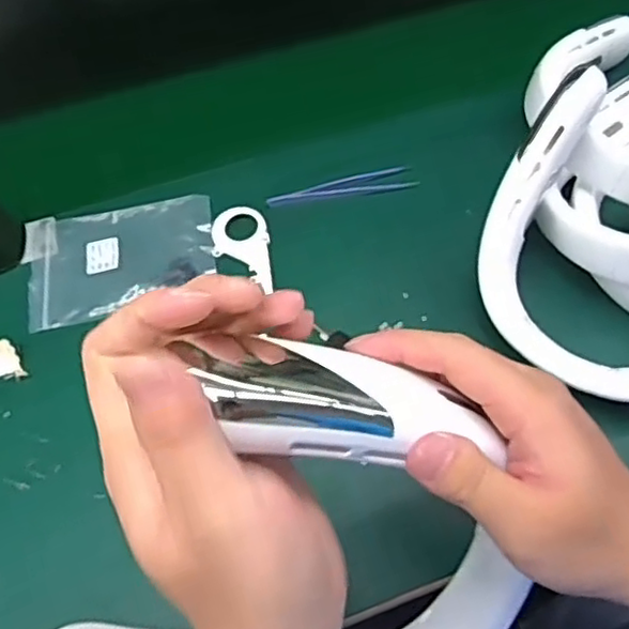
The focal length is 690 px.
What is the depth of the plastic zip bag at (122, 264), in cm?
57.5
